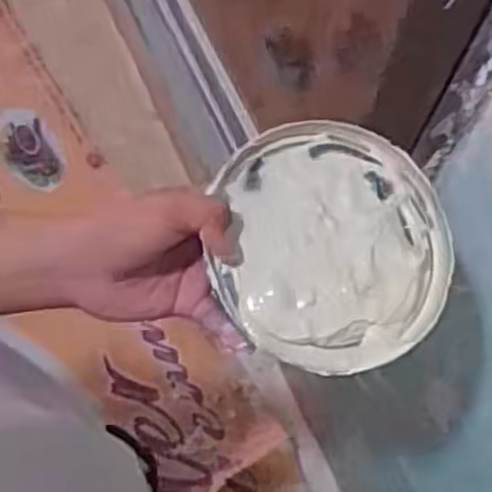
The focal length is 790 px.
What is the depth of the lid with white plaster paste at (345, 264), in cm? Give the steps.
Edges: (331, 120), (331, 376)
True span ≈ 15.5 cm
Span in pixels = 376 - 120 = 256 px
Distance = focal length × true span / span in pixels = 790 × 15.5 / 256 = 47.8 cm
